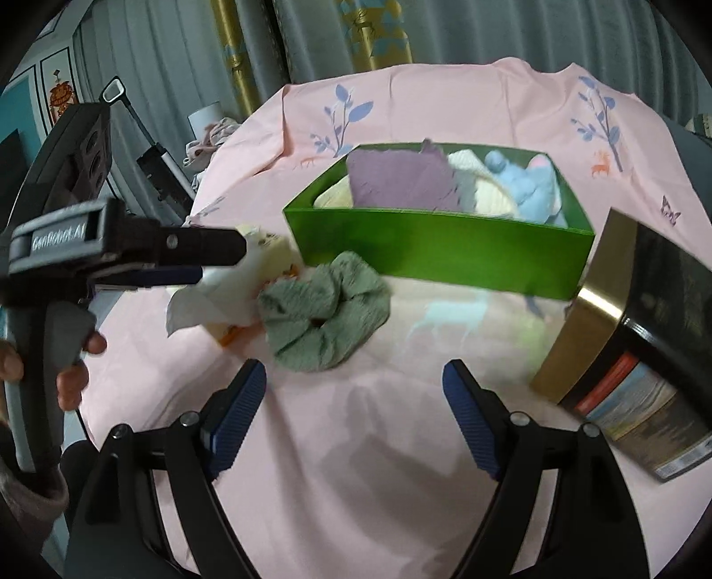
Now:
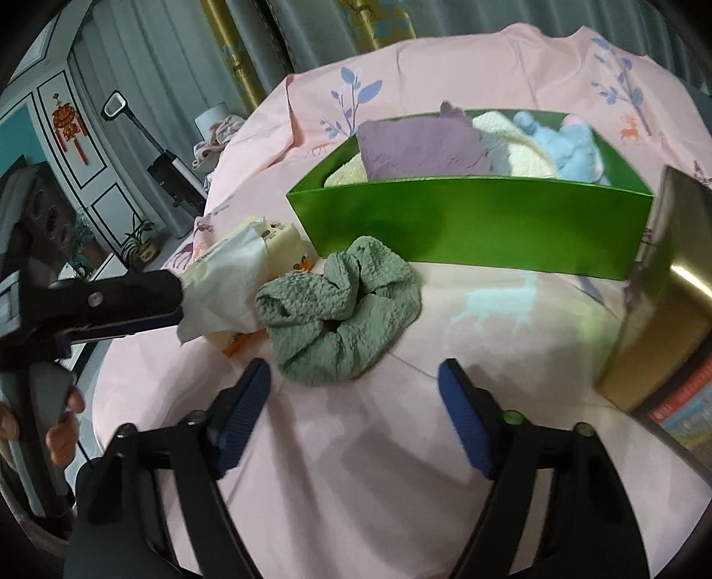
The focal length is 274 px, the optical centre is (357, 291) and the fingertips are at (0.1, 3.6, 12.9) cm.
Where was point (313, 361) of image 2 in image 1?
[301, 351]
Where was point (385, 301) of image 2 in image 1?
[360, 306]
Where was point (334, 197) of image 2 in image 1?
[323, 216]
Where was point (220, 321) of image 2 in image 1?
[219, 313]
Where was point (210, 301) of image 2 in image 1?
[211, 296]
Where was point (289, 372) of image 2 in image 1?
[281, 359]
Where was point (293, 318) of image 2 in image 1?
[287, 315]
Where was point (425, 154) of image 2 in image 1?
[404, 185]
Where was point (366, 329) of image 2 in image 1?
[345, 328]
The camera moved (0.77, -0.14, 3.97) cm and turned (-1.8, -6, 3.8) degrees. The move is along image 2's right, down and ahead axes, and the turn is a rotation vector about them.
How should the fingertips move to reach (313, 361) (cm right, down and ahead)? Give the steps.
In image 1: (301, 351)
Lens distortion: small
Without the rotation = (301, 351) rotated by (1.8, 6, -3.8) degrees = (334, 344)
Shift in x = 334 - 313 = 21 px
Pixels from centre = 334 - 357 = -23 px
Depth = (focal length * move right - pixels from centre * move ahead) / shift = (274 * 0.77 - (-23) * 3.97) / 21 = (210.98 - (-91.31)) / 21 = 302.29 / 21 = 14.4 cm
Right of the camera = (x - centre x) * depth / focal length = (313 - 357) * 14.4 / 274 = -2.3 cm
Down from the camera = (y - centre y) * depth / focal length = (361 - 291) * 14.4 / 274 = 3.7 cm
Offset = (right, down, depth) - fingertips = (-2.3, 3.7, 14.4) - (0.1, 3.6, 12.9) = (-2.4, 0.1, 1.5) cm
Between the fingers? maybe
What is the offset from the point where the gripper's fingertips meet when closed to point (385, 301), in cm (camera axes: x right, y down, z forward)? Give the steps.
In image 1: (360, 306)
Lens distortion: small
Without the rotation = (360, 306) rotated by (1.8, 6, -3.8) degrees = (390, 296)
Shift in x = 390 - 385 = 5 px, too small to triangulate
Depth by eye: about 16.0 cm
Right of the camera = (x - centre x) * depth / focal length = (385 - 357) * 16.0 / 274 = 1.6 cm
Down from the camera = (y - centre y) * depth / focal length = (301 - 291) * 16.0 / 274 = 0.6 cm
Offset = (right, down, depth) - fingertips = (1.6, 0.6, 16.0) - (0.1, 3.6, 12.9) = (1.5, -3.0, 3.1) cm
Between the fingers? no
